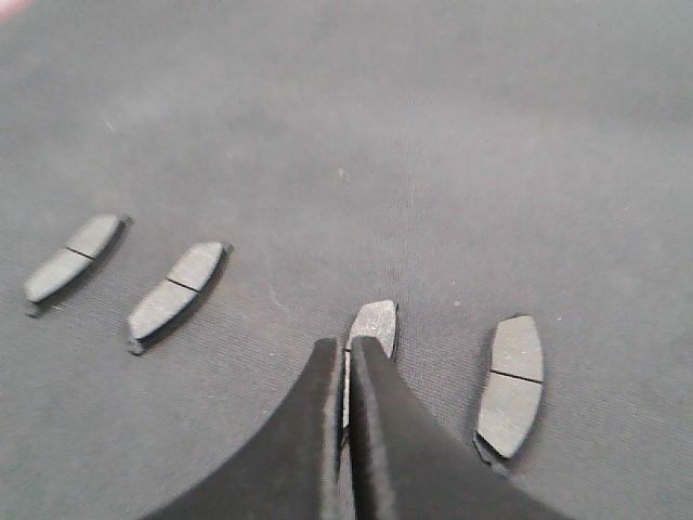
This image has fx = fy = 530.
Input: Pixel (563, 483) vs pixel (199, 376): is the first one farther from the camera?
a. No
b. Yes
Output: a
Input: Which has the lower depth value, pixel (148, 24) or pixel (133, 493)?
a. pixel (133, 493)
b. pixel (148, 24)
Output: a
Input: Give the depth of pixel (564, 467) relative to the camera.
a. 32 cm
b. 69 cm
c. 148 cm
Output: a
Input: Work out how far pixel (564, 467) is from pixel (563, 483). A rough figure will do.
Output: 1 cm
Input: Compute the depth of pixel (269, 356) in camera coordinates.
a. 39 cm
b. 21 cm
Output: a
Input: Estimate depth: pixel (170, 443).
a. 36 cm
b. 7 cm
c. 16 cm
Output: a
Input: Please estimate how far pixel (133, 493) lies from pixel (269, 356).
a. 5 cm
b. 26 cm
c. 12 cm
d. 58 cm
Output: c
